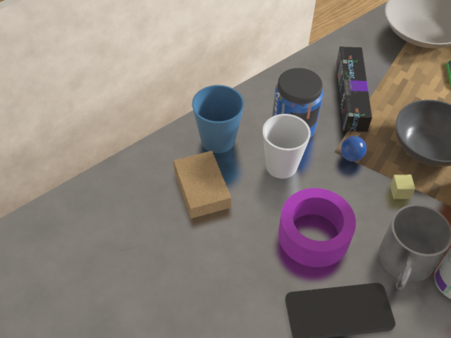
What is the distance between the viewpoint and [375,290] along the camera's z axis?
0.814 m

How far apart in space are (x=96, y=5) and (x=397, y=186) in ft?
2.313

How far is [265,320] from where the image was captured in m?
0.793

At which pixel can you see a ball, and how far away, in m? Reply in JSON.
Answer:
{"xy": [353, 148], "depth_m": 0.932}

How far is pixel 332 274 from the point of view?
2.747ft

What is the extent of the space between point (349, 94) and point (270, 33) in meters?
0.677

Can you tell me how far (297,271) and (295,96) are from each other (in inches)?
10.83

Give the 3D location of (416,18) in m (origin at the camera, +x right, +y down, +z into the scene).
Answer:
(0.402, -0.317, 1.192)

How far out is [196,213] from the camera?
885mm

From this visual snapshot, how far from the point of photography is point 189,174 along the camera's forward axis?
909mm

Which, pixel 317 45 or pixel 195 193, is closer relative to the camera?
pixel 195 193

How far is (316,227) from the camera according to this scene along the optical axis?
88.6 centimetres

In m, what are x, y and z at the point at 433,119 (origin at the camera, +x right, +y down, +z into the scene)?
(0.368, -0.088, 1.002)

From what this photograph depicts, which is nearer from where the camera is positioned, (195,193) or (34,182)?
(195,193)

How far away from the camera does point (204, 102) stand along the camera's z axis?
95.5cm

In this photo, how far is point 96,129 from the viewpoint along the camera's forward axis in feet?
4.645

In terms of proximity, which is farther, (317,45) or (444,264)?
(317,45)

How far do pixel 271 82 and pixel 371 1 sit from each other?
5.293 feet

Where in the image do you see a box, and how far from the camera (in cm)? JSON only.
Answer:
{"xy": [201, 184], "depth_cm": 89.7}
